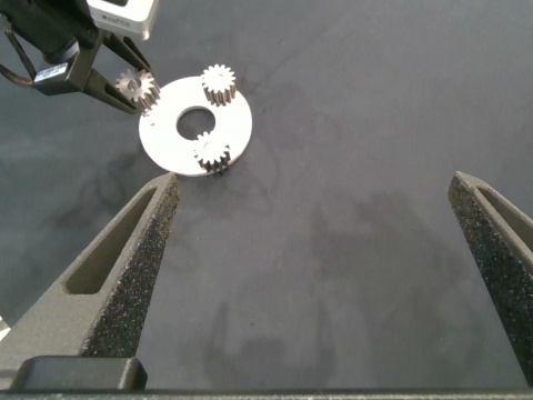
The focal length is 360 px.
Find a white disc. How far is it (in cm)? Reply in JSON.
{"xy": [182, 98], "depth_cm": 45.6}
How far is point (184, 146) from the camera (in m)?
0.43
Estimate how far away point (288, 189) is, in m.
0.42
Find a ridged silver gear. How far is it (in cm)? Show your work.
Pixel: (138, 87)
Edge pixels: (128, 98), (151, 75)
Size in the image = √((151 - 128)² + (98 - 75)²) = 33 px
True size ≈ 3.5 cm
Depth = focal length · true size / size in the image = 360 · 3.5 / 33 = 38.2 cm
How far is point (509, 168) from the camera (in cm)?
44.2
